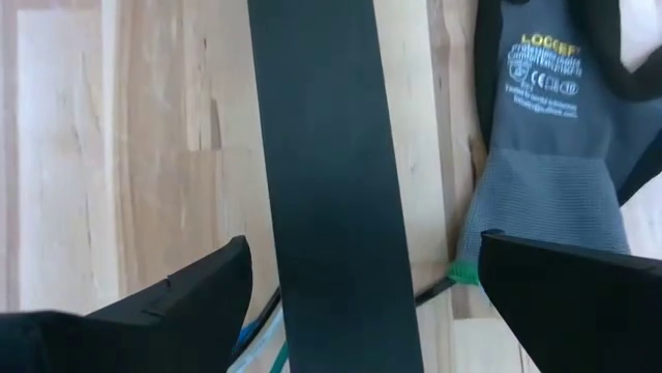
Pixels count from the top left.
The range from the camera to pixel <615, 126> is 6.6 inches.
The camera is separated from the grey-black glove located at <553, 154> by 6.6 inches.
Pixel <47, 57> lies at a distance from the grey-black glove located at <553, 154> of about 10.7 inches.
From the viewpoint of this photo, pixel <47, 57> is 7.0 inches away.
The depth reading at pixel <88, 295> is 6.7 inches.
